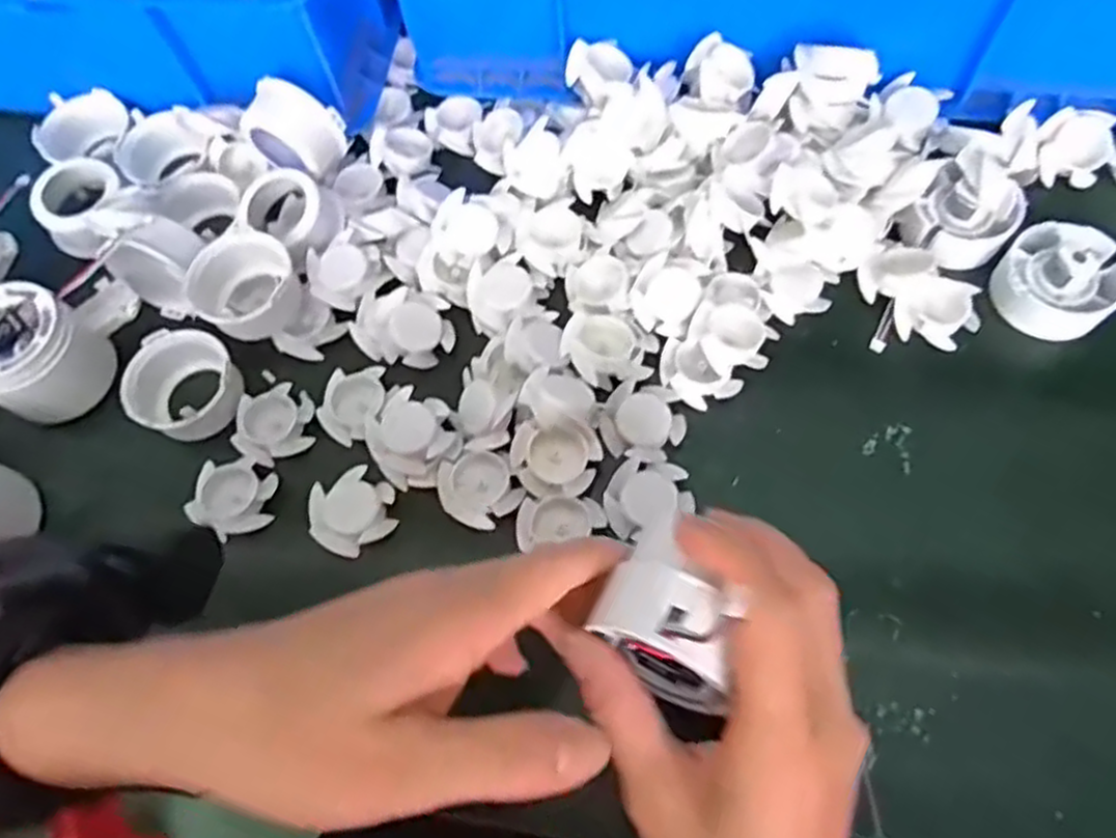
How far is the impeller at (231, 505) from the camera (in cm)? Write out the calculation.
Endpoints: (186, 515), (274, 515)
Actual size ≈ 4.3 cm
Apparent size = 274 - 186 = 88 px
Focal length ≈ 750 px
Distance from the camera = focal length * actual size / apparent size = 750 * 4.3 / 88 = 36.6 cm
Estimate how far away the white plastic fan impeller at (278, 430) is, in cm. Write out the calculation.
Endpoints: (273, 386), (273, 466)
Actual size ≈ 4.1 cm
Apparent size = 466 - 386 = 80 px
Distance from the camera = focal length * actual size / apparent size = 750 * 4.1 / 80 = 38.4 cm
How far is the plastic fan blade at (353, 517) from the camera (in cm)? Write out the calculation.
Endpoints: (353, 467), (353, 559)
Actual size ≈ 4.3 cm
Apparent size = 559 - 467 = 92 px
Distance from the camera = focal length * actual size / apparent size = 750 * 4.3 / 92 = 35.1 cm
